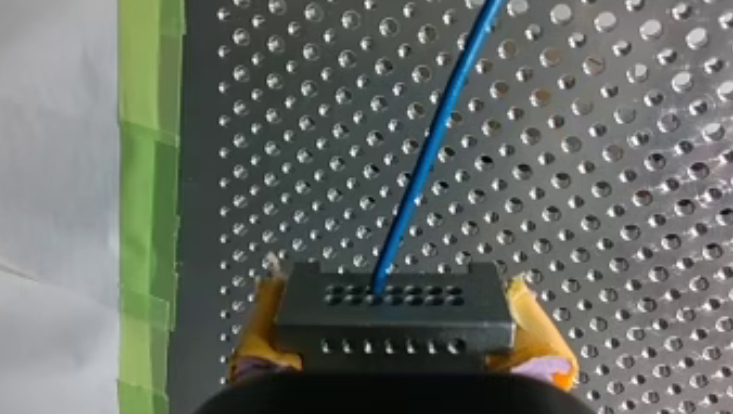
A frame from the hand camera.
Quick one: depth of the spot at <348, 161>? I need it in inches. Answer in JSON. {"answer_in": 14.4}
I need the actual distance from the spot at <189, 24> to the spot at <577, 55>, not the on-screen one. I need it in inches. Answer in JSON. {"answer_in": 8.0}
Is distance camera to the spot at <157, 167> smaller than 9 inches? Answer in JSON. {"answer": false}
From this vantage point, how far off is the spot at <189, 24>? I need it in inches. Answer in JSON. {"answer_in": 14.1}
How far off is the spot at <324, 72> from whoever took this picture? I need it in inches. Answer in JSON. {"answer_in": 13.7}
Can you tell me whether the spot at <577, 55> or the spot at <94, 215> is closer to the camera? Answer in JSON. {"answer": "spot at <577, 55>"}
